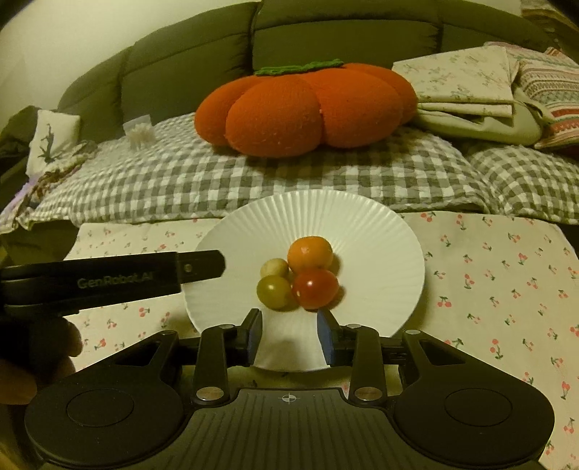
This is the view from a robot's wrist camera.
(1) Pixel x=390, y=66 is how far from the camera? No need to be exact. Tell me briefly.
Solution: Maybe 58 cm.
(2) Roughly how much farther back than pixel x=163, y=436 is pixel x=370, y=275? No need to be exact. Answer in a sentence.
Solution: The gap is 19 cm.
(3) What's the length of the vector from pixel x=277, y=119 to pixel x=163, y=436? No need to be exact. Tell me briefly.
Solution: Best guess: 32 cm.
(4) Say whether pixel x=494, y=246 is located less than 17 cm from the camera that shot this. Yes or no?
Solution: No
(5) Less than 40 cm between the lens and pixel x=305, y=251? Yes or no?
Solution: Yes
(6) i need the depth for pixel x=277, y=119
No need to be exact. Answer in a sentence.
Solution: That's 29 cm.
